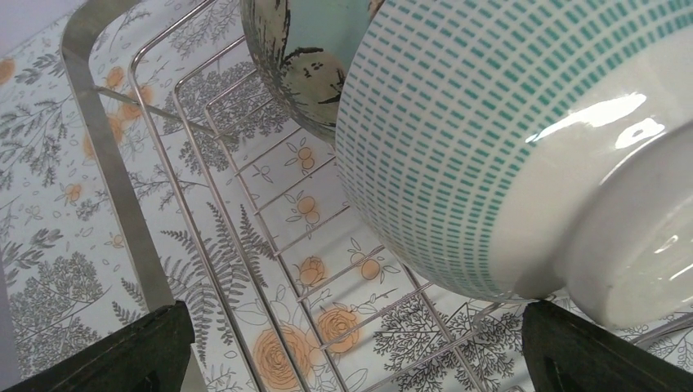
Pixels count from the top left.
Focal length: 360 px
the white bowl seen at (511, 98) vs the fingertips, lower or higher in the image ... higher
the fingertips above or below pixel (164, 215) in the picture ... below
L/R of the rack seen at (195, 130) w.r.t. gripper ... left
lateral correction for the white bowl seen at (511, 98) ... right by 2.7 cm
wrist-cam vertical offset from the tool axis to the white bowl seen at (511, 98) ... up by 6.1 cm
